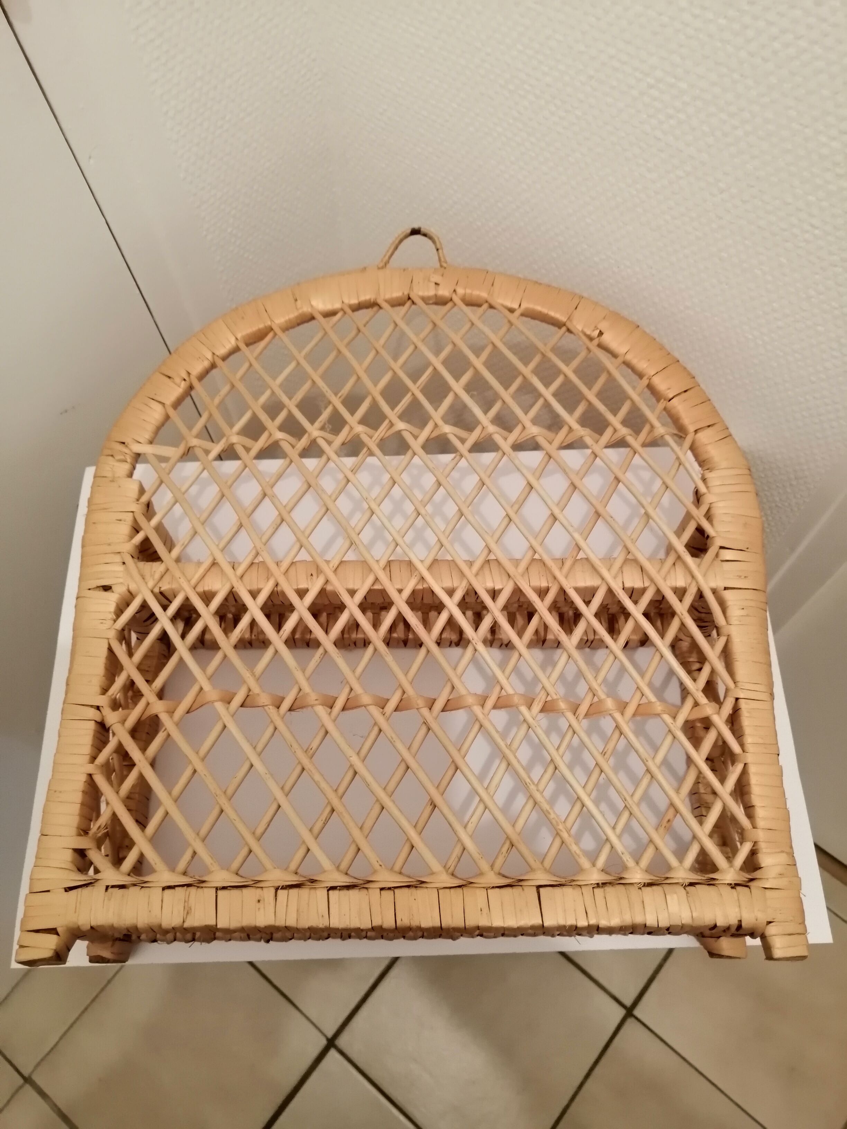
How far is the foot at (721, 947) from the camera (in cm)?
60.0
